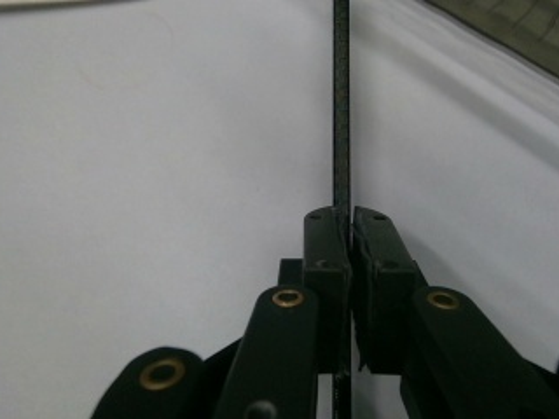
The spot at pixel (6,128) further away than the black chopstick near (341,105)?
Yes.

How far does the camera sit from the spot at pixel (250,191)? Tell me briefly.
The spot at pixel (250,191) has a depth from the camera of 0.126 m.

From the camera, how far is the spot at pixel (116,53)? Tell me briefly.
In this image, the depth of the spot at pixel (116,53) is roughly 0.154 m.

What depth would a depth sensor at the camera report for the spot at pixel (70,152)? Tell me briefly.
In this image, the depth of the spot at pixel (70,152) is roughly 0.140 m.

How far back from the lens is the spot at pixel (395,194)? Tell me briefly.
The distance from the camera to the spot at pixel (395,194) is 0.120 m.

What depth would a depth sensor at the camera report for the spot at pixel (484,168)? Tell me briefly.
Seen from the camera, the spot at pixel (484,168) lies at a depth of 0.118 m.

Distance of the spot at pixel (372,110) from the lens? Tell me briefly.
The spot at pixel (372,110) appears at a camera distance of 0.131 m.

